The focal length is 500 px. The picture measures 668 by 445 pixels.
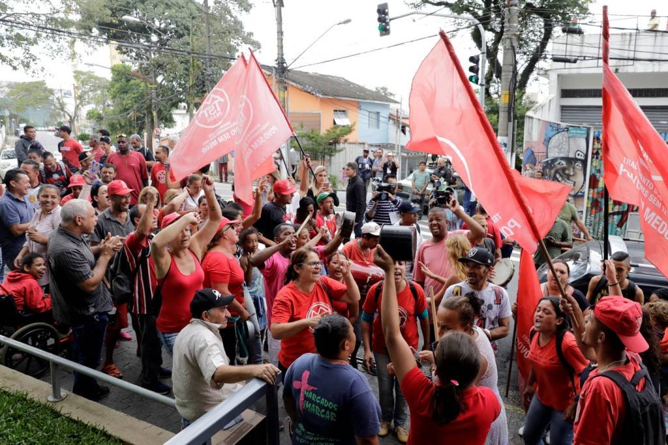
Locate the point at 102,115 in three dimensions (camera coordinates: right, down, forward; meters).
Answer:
(-19.06, -8.85, 40.97)

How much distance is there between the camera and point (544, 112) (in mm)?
26062

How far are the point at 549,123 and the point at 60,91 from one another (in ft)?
205

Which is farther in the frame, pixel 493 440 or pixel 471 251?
pixel 471 251

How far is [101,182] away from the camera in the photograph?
741 cm

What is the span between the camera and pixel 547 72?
26.1 m

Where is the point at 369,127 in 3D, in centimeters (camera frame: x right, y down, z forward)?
(284, -759, 3975)

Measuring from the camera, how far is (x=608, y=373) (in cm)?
261

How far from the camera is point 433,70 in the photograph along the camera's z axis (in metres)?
4.33

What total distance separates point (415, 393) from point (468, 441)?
342 mm

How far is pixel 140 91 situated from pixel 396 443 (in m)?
35.8

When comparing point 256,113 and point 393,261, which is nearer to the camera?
point 393,261

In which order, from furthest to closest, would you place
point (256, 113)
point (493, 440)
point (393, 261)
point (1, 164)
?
point (1, 164)
point (256, 113)
point (493, 440)
point (393, 261)

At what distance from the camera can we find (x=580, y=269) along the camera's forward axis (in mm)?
6344

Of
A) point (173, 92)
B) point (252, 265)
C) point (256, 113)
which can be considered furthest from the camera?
point (173, 92)

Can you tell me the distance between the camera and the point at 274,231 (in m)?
5.30

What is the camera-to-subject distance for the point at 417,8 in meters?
25.4

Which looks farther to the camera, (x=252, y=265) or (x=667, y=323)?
(x=252, y=265)

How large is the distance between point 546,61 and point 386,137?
17220 mm

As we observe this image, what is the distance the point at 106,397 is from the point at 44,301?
1384 mm

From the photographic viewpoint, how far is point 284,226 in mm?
5242

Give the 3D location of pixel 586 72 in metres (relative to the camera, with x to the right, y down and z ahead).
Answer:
(12.50, -7.45, 24.64)

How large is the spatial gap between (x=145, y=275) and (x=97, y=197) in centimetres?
254
